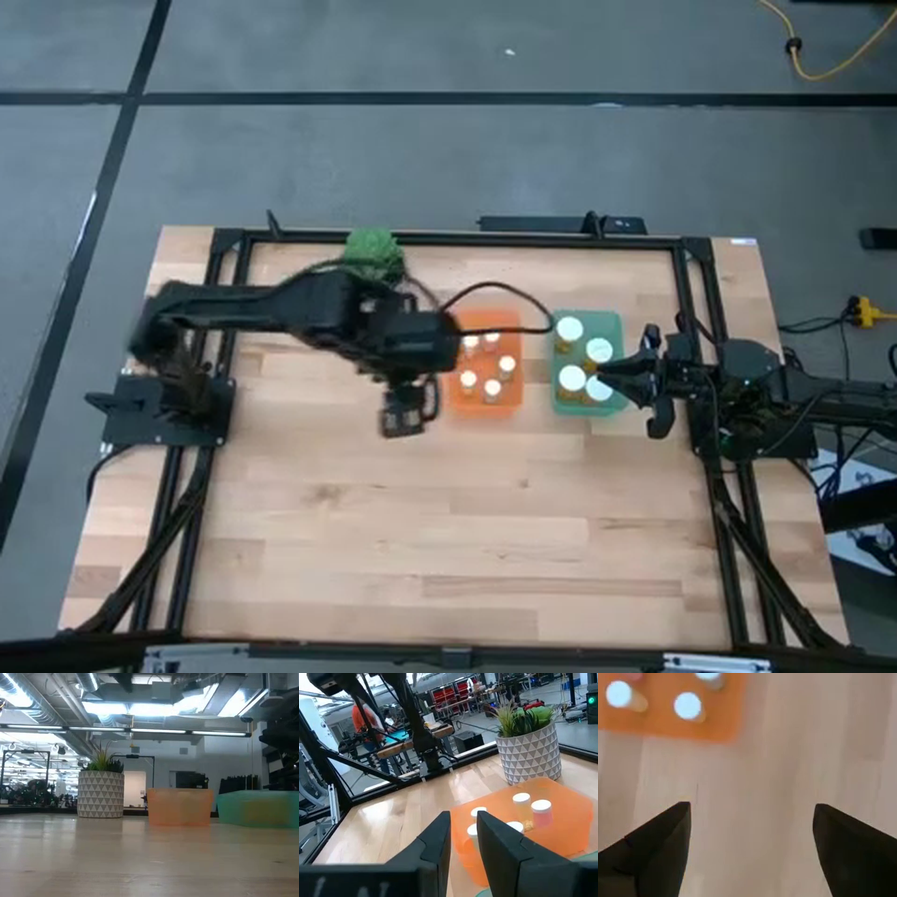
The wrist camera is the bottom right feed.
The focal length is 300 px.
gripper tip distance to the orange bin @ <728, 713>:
262 mm
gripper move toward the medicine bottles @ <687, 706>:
49 mm left, then 9 mm up, then 203 mm forward
